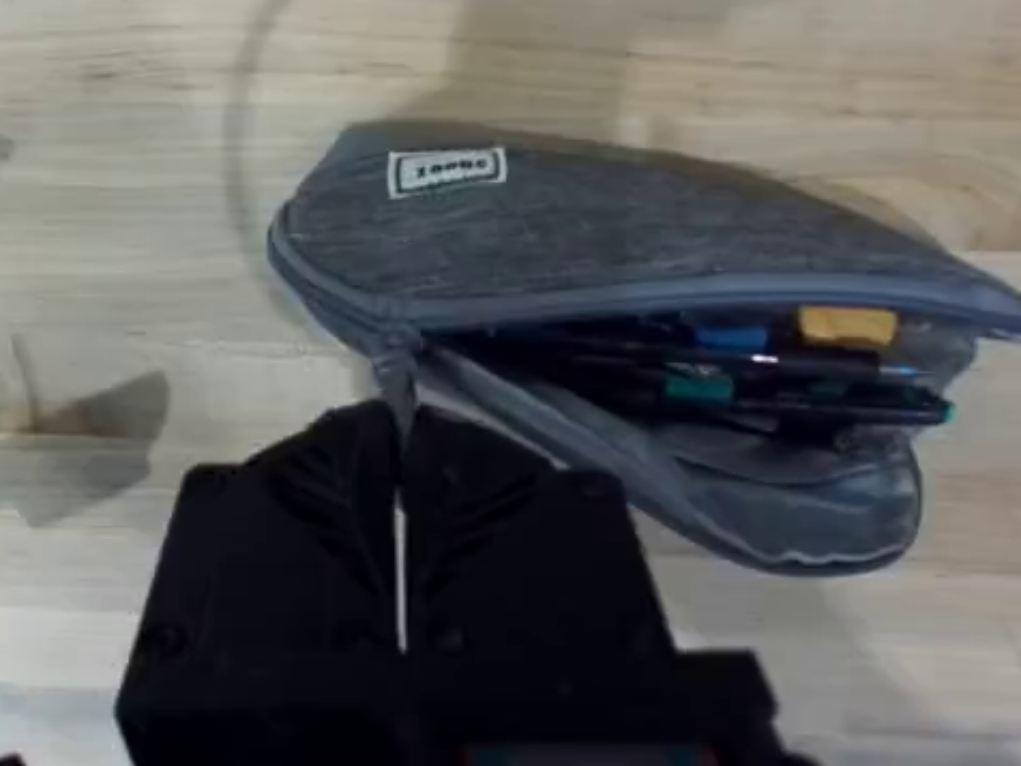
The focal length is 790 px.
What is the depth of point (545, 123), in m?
0.28
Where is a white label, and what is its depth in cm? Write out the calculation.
Location: (421, 172)
Edge pixels: (388, 176), (504, 169)
Size in the image = √((504 − 388)² + (176 − 169)²) = 116 px
Physical size ≈ 3.6 cm
Depth = focal length × physical size / size in the image = 790 × 3.6 / 116 = 24.5 cm
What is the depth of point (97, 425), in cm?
33.4
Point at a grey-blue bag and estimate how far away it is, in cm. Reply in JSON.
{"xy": [460, 230], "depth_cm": 23.0}
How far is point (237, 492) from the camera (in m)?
0.14
